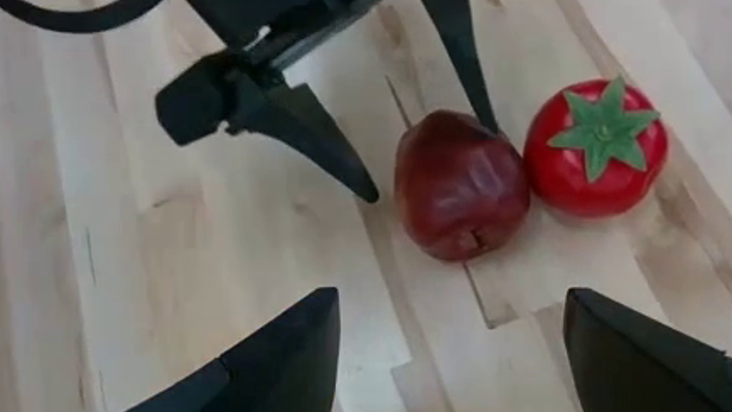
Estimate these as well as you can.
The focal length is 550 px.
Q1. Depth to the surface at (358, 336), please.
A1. Around 301 mm.

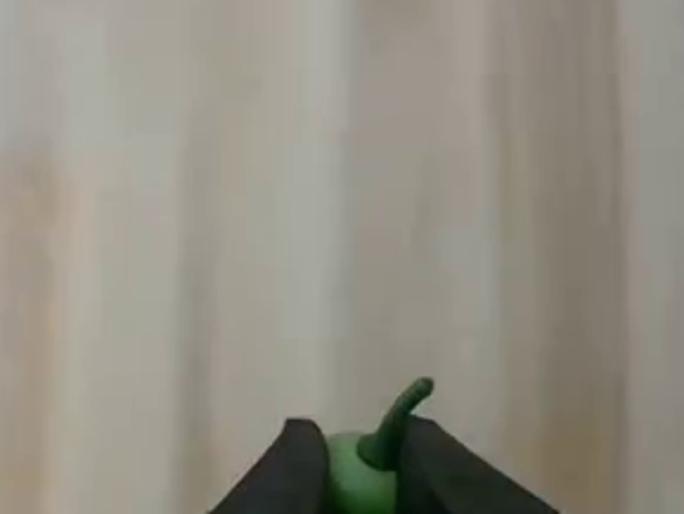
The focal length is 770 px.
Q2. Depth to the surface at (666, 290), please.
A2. Around 194 mm.

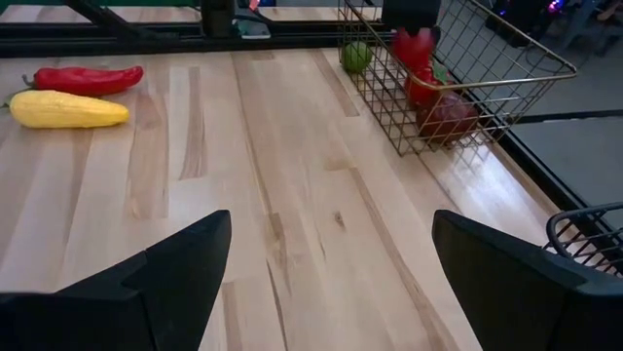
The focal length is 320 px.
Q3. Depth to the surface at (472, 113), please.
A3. Around 408 mm.

